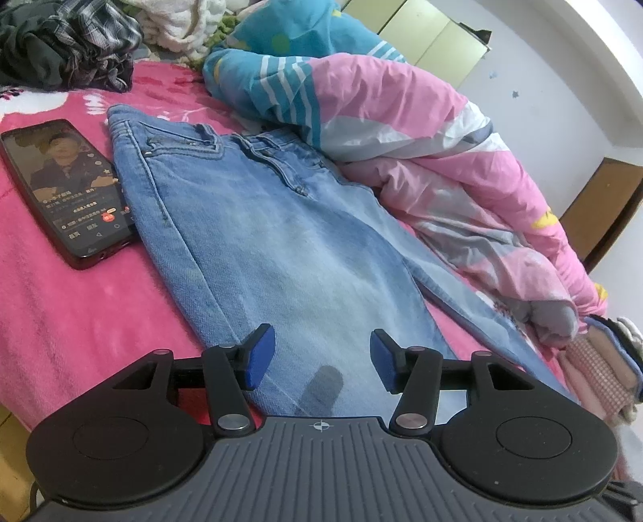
Distance of the point at (102,339) from the lens? (in mm) No need to be exact.
Answer: About 102mm
Estimate the camera's range to the rumpled pink-and-blue quilt at (422,133). (in mm) No need to be exact.
Answer: About 427mm
Next: depth of the point at (396,46) minus depth of the point at (401,453). (in mm) No need to be exact.
Answer: About 1515mm
How far from the camera would you say the point at (127,221) is? (in mm) No need to be exact.
Answer: About 147mm
